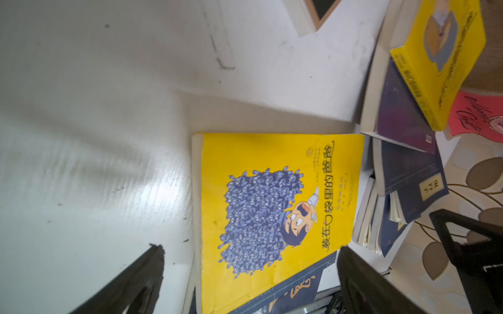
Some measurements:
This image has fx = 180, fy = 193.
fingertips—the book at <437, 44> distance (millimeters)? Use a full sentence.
The book at <437, 44> lies roughly 314 mm from the fingertips.
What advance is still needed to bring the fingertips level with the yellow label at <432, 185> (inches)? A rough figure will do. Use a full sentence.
Projected onto the approach axis, the distance from the fingertips to the yellow label at <432, 185> comes to 9 in.
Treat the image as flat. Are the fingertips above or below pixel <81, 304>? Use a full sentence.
In the image, the fingertips are above pixel <81, 304>.
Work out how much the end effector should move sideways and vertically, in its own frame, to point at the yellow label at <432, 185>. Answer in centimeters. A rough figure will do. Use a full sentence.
To center the yellow label at <432, 185> on the tool axis, the gripper moves 36 cm right and 12 cm down.
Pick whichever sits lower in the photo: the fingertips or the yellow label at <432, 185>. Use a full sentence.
In the photo, the fingertips appear lower than the yellow label at <432, 185>.
